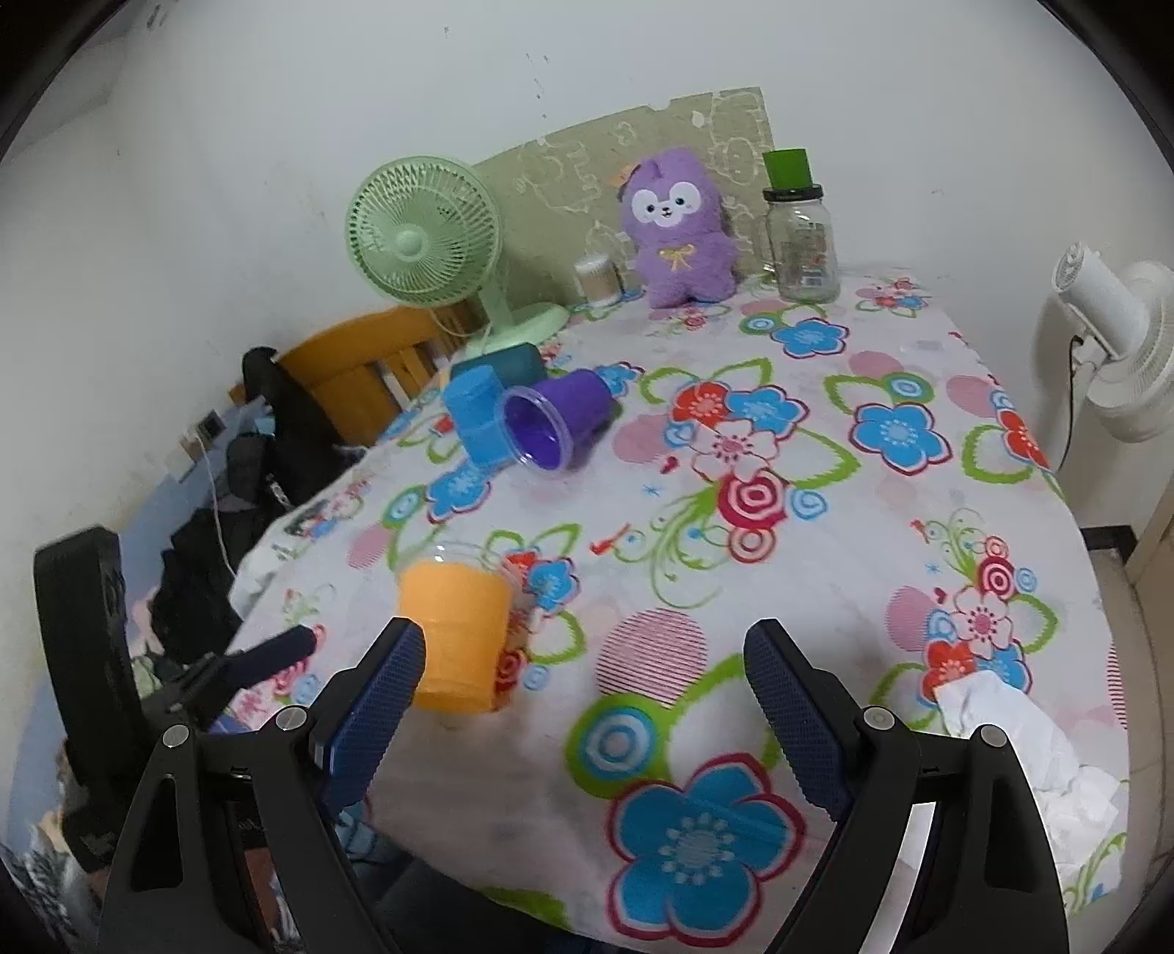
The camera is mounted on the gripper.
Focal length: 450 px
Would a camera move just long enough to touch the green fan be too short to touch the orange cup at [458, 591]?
No
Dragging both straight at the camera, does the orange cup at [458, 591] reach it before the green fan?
Yes
